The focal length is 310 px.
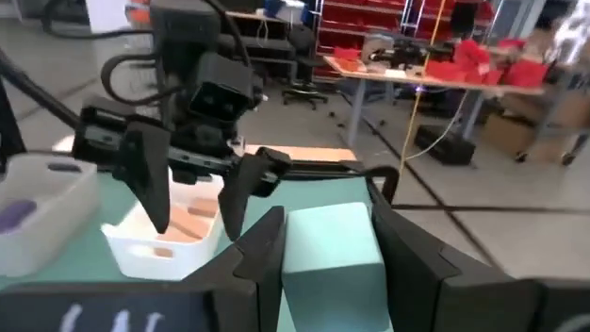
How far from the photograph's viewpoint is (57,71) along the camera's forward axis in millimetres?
3266

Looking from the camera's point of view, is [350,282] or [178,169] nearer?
[350,282]

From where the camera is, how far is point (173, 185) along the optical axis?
1.804ft

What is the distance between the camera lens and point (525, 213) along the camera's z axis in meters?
2.130

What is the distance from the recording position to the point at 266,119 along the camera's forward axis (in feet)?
10.310

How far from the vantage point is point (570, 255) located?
1.787 meters

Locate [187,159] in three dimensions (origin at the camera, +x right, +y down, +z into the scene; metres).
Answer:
(-0.093, -0.005, 0.262)

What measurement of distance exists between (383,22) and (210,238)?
4.018 m

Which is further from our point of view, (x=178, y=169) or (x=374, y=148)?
(x=374, y=148)

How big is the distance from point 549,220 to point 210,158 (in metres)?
2.601

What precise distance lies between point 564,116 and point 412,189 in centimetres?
170.3

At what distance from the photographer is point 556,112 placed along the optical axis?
105.54 inches

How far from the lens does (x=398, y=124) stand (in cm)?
340.3

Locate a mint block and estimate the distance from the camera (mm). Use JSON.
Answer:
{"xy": [331, 242], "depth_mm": 87}

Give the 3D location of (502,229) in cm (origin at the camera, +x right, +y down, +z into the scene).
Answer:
(133.2, 40.8, 194.3)

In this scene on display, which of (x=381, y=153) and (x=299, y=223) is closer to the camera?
(x=299, y=223)

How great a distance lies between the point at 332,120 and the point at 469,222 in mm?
1734

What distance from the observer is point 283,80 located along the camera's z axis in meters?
3.928
